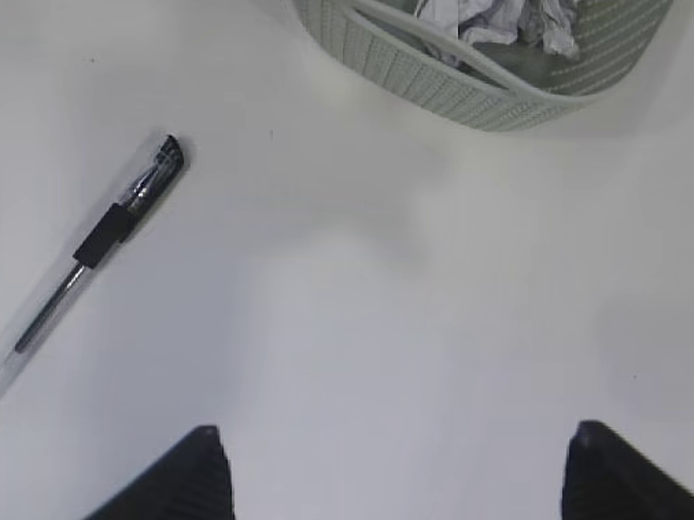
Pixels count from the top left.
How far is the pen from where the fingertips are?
I'd put it at 21.9 cm.

